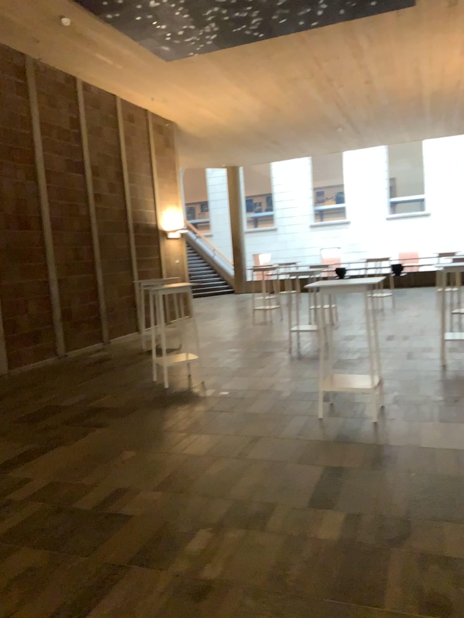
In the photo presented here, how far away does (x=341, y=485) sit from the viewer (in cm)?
318

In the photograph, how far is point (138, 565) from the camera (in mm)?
2516

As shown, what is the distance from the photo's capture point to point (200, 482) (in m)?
3.35

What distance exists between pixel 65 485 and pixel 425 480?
7.69ft

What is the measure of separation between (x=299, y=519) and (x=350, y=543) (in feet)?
1.12

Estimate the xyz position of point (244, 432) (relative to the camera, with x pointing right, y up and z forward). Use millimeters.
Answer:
(92, -1030, 4262)

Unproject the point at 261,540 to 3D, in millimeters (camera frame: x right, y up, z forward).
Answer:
(143, -1190, 2633)

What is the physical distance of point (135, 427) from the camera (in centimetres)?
457

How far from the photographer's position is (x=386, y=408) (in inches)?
180

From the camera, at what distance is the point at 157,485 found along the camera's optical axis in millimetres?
3373

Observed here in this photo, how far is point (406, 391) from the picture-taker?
16.2 feet

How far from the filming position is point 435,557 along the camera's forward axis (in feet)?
7.87

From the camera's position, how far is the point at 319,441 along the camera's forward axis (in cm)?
394

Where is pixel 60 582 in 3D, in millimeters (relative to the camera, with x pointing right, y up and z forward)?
(-810, -1291, 2430)
